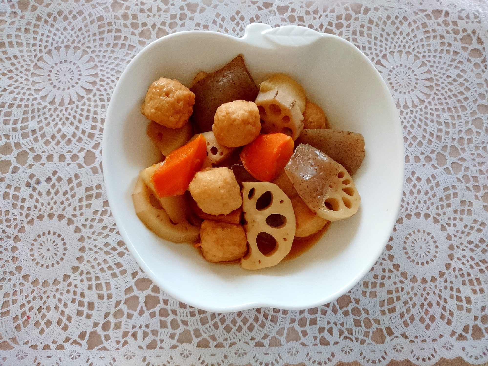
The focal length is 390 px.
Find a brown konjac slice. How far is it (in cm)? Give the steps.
Pixel: (222, 90)
Edge pixels: (193, 117), (246, 69)
Size in the image = √((246 − 193)² + (117 − 69)²) = 72 px
Physical size ≈ 4.6 cm
Distance from the camera = focal length × physical size / size in the image = 390 × 4.6 / 72 = 24.9 cm
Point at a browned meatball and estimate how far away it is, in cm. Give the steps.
Pixel: (216, 191)
Edge pixels: (193, 178), (241, 204)
Size in the image = √((241 − 193)² + (204 − 178)²) = 55 px
Physical size ≈ 3.2 cm
Distance from the camera = focal length × physical size / size in the image = 390 × 3.2 / 55 = 22.7 cm
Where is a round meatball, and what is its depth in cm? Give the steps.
Pixel: (168, 103)
Edge pixels: (146, 96), (193, 110)
Size in the image = √((193 − 146)² + (110 − 96)²) = 49 px
Physical size ≈ 2.9 cm
Distance from the camera = focal length × physical size / size in the image = 390 × 2.9 / 49 = 23.1 cm
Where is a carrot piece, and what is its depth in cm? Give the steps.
Pixel: (179, 168)
Edge pixels: (157, 193), (205, 139)
Size in the image = √((205 − 157)² + (193 − 139)²) = 72 px
Physical size ≈ 4.4 cm
Distance from the camera = focal length × physical size / size in the image = 390 × 4.4 / 72 = 23.8 cm
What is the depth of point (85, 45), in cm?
29.6
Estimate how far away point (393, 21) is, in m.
0.302
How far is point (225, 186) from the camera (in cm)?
22.5
